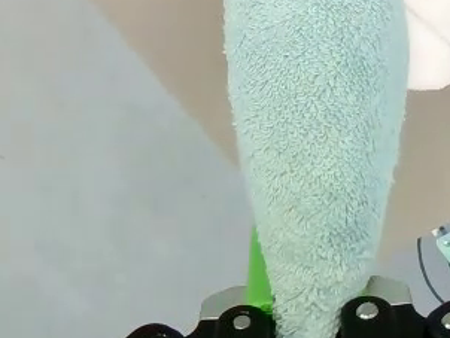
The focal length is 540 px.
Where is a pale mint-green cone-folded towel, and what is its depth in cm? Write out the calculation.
Pixel: (316, 43)
Edge pixels: (228, 82), (406, 65)
Apparent size = sqrt((406 - 228)**2 + (82 - 65)**2) = 179 px
True size ~ 4.6 cm
Distance = focal length * true size / apparent size = 540 * 4.6 / 179 = 13.9 cm
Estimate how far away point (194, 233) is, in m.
1.685
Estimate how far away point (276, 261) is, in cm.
12.1
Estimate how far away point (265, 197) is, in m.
0.126
